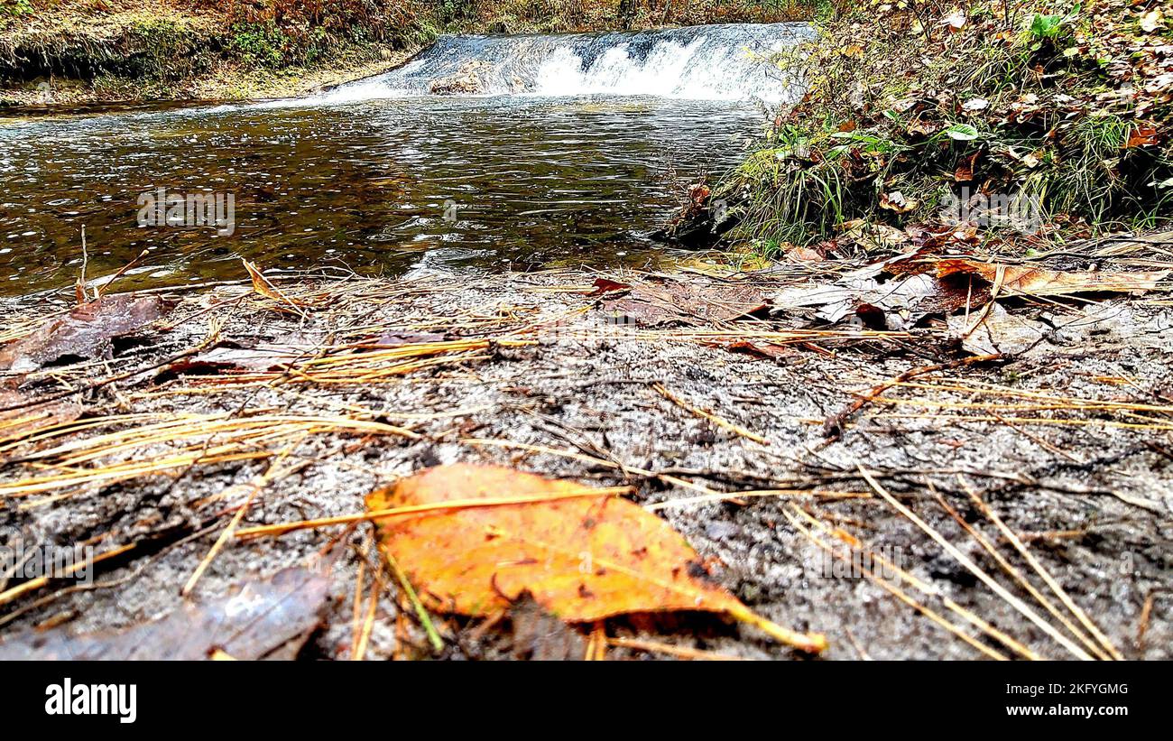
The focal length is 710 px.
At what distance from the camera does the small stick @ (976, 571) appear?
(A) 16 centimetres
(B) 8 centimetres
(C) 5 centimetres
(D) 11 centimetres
(D)
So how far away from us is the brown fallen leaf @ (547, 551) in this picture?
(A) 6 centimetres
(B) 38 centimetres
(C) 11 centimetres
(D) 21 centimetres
(C)
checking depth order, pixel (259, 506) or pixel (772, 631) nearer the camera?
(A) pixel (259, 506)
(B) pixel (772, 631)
(B)
